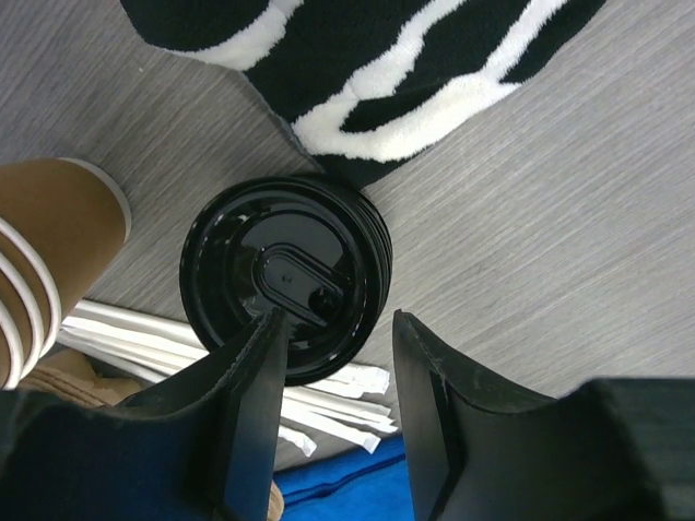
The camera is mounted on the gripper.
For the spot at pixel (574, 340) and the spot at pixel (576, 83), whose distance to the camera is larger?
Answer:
The spot at pixel (574, 340) is deeper.
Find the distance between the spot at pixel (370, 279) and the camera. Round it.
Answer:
About 0.18 metres.
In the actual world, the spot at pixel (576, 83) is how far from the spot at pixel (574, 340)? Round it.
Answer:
Around 0.16 metres.
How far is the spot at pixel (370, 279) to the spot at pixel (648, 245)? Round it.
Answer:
About 0.18 metres, straight-line.
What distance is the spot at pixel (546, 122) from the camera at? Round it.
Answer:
I'd say 0.22 metres.
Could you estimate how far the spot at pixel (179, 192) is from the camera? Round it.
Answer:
About 0.25 metres.
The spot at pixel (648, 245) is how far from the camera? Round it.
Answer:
0.25 metres or so.
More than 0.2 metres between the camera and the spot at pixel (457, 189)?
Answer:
Yes
